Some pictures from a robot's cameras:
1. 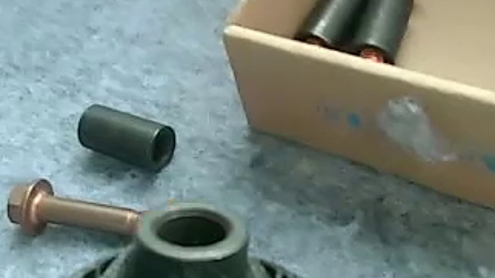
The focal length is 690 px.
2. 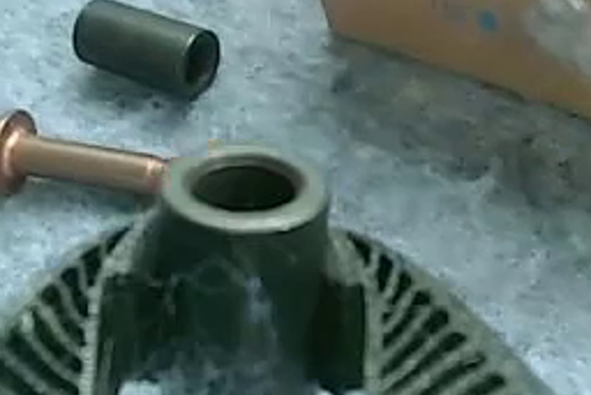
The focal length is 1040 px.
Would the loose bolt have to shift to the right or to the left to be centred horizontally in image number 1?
right
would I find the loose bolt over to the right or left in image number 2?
left
